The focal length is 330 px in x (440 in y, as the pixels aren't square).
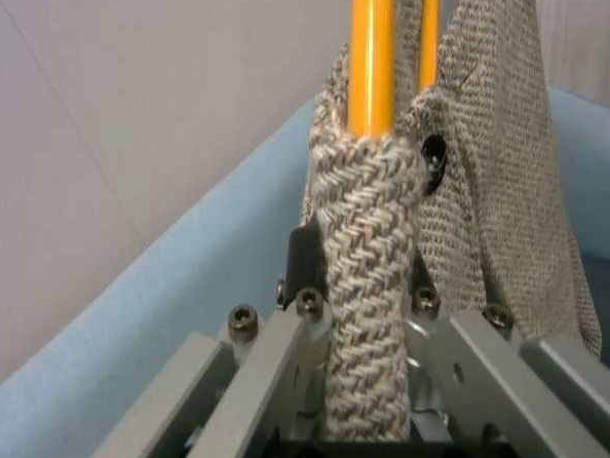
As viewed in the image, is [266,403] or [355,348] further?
[355,348]

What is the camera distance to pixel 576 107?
553 mm

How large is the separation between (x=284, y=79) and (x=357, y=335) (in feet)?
2.02

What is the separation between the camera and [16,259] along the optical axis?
439mm

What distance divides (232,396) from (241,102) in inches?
23.12

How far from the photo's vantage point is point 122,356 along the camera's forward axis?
16.93 inches

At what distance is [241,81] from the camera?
601mm

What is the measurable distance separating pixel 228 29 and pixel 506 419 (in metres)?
0.60

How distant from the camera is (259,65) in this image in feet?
2.02

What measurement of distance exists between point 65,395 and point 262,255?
0.28 m

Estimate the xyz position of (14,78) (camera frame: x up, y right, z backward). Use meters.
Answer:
(0.133, -0.342, -0.394)

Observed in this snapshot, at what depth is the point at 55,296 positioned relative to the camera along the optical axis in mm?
478

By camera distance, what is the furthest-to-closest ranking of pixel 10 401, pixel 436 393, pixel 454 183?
pixel 10 401 → pixel 454 183 → pixel 436 393

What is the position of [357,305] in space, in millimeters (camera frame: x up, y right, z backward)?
(-17, 16, -101)

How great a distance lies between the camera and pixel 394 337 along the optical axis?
0.10m

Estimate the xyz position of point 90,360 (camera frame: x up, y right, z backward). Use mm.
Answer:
(-126, -272, -425)

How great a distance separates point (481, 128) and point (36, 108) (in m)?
0.50

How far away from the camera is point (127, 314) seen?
1.438ft

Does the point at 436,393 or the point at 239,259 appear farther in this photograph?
the point at 239,259

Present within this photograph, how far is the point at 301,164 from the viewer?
0.55 m

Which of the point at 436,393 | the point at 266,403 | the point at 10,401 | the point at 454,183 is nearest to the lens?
the point at 266,403

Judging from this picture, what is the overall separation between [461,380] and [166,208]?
0.55 m
